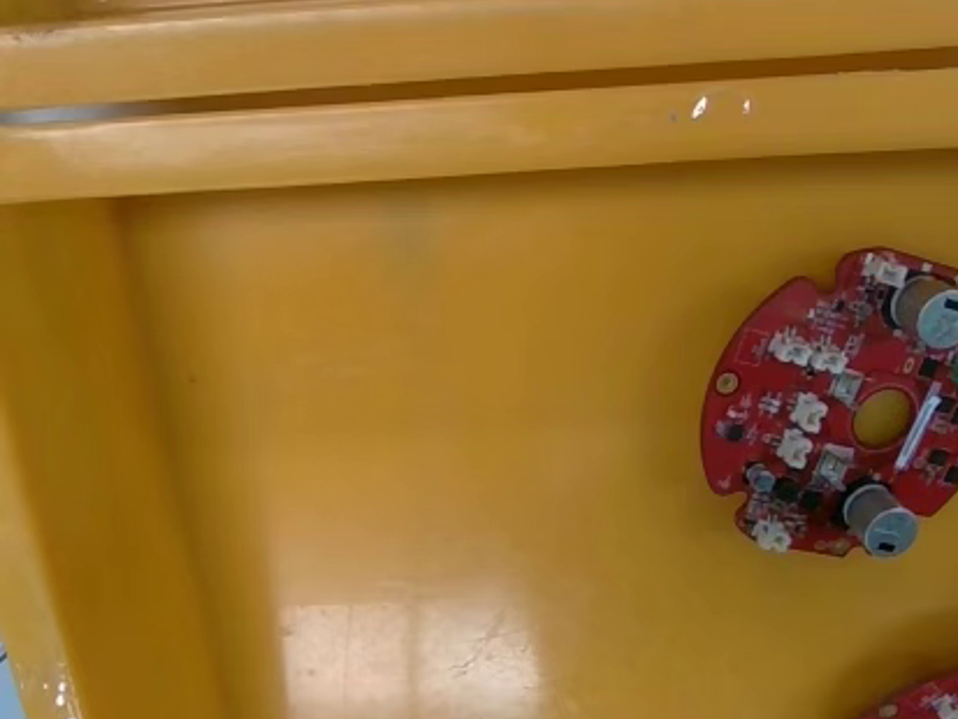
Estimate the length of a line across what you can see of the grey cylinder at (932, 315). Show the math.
Physical size ≈ 1.5 cm
Edge pixels: (921, 338), (948, 284)
Size in the image = √((948 − 921)² + (338 − 284)²) = 60 px
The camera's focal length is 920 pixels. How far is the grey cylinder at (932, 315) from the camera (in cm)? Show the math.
Depth = focal length × physical size / size in the image = 920 × 1.5 / 60 = 23.0 cm
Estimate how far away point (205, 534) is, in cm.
27.9
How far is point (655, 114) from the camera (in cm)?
17.6
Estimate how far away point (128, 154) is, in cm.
18.2
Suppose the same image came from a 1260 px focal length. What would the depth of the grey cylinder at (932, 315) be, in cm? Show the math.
Depth = focal length × physical size / size in the image = 1260 × 1.5 / 60 = 31.5 cm
